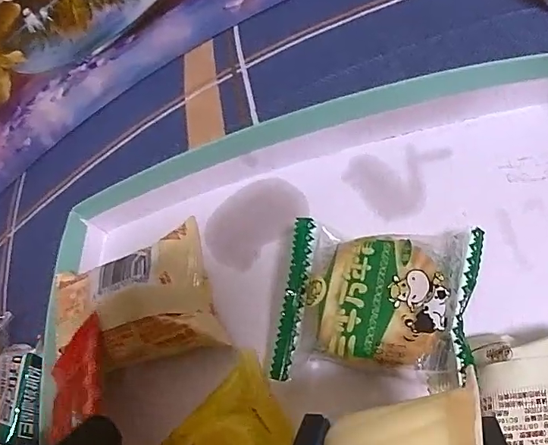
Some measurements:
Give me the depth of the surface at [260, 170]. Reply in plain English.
That's 0.24 m.
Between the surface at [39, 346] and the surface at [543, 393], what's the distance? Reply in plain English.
That's roughly 0.28 m.
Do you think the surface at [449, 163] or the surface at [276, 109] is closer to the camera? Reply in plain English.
The surface at [449, 163] is nearer the lens.
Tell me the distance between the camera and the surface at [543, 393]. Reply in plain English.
0.12 m or so.
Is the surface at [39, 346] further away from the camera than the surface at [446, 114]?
yes
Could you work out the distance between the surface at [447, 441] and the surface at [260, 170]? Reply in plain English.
I get 0.18 m.
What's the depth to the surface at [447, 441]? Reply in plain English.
The camera is 0.08 m from the surface at [447, 441].
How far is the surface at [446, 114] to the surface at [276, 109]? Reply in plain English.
Approximately 0.10 m.
